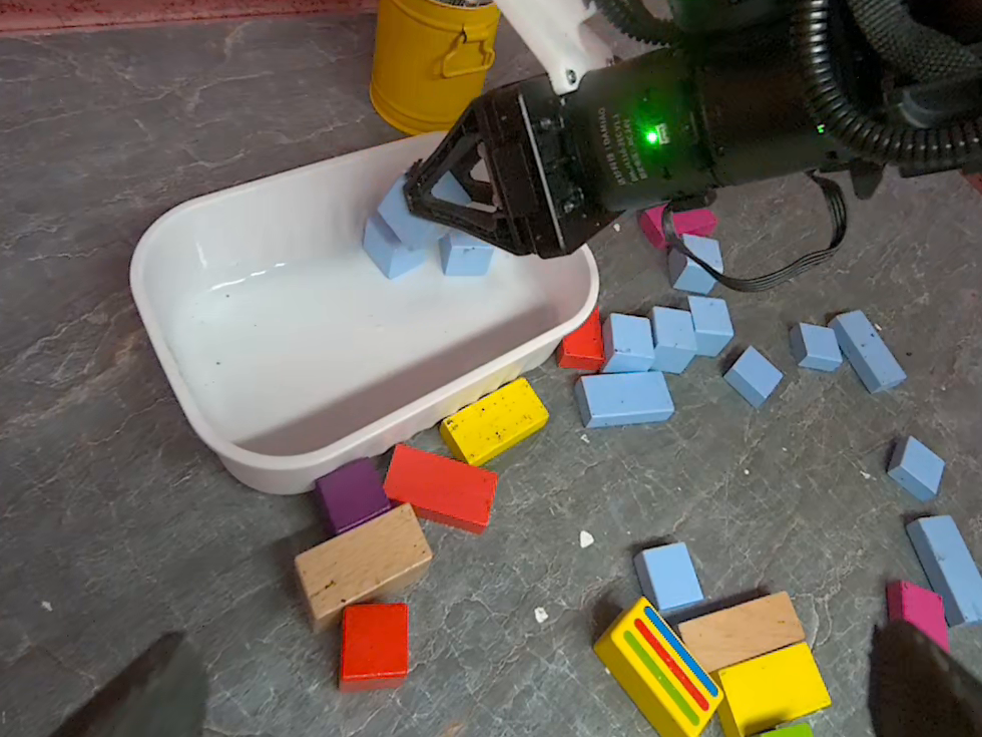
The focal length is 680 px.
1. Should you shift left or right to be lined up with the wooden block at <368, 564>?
Left
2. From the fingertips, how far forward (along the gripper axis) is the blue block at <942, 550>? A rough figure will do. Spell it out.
Two hundred fifty-two millimetres
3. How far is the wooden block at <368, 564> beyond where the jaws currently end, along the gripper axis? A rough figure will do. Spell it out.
One hundred seventy millimetres
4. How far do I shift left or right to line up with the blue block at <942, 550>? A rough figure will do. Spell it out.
Two hundred sixty-two millimetres right
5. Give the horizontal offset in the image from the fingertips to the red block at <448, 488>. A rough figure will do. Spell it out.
Forty-nine millimetres left
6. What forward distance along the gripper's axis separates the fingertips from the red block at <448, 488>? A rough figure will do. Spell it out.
Two hundred twenty-one millimetres
